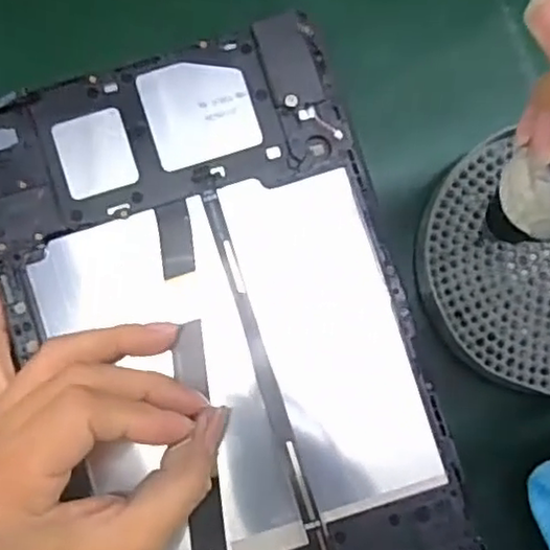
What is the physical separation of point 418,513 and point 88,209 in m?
0.175

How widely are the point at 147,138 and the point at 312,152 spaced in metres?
0.066

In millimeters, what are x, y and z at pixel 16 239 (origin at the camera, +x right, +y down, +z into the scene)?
(-101, -14, 265)

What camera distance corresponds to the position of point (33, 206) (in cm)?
26.9

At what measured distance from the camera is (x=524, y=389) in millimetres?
292

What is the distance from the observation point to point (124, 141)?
277 mm

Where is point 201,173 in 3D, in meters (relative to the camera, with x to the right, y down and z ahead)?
(-0.030, -0.040, 0.277)

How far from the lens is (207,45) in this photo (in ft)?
0.939

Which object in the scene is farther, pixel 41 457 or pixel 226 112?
pixel 226 112

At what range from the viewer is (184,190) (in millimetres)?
275

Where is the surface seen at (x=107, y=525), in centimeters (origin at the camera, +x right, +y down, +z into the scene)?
(-5.6, 8.3, 21.9)

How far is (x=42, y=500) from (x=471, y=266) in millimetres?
197

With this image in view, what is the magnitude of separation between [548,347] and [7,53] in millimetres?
277

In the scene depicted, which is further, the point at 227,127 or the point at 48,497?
the point at 227,127

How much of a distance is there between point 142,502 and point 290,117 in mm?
160

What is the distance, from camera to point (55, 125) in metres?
0.277

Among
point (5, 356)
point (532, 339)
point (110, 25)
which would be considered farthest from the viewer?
point (110, 25)

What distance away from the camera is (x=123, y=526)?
22.2cm

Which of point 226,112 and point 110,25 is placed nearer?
point 226,112

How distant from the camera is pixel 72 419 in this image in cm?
20.6

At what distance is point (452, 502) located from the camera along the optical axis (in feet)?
0.865

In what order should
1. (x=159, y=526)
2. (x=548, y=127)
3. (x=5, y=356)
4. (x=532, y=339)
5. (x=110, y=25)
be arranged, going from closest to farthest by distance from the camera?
(x=548, y=127), (x=159, y=526), (x=5, y=356), (x=532, y=339), (x=110, y=25)

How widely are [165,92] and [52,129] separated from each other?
0.048 m
